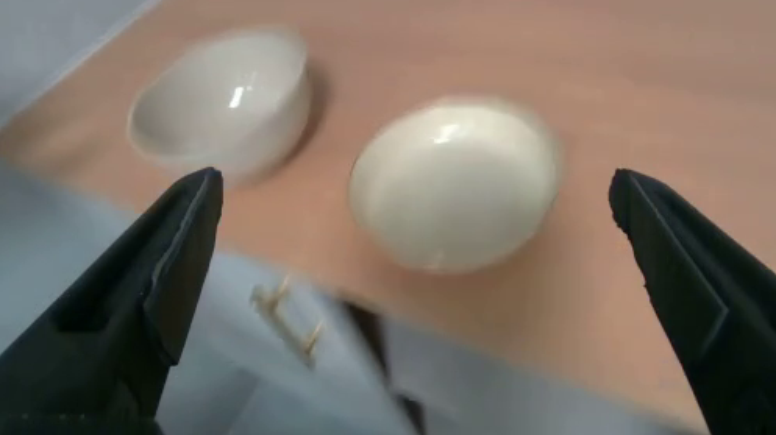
**Question:** The shallower cream bowl at <455, 183> — how wide is it in reality? Round it.
**Answer:** about 13 centimeters

**Question:** Guess how far the shallower cream bowl at <455, 183> is from the lens. Round it.
**Answer:** about 35 centimeters

**Question:** Estimate the distance from the camera to the deeper white bowl at <222, 99>. Round it.
**Answer:** about 46 centimeters

**Question:** The deeper white bowl at <222, 99> is how far from the shallower cream bowl at <455, 183>? Round it.
**Answer:** about 24 centimeters

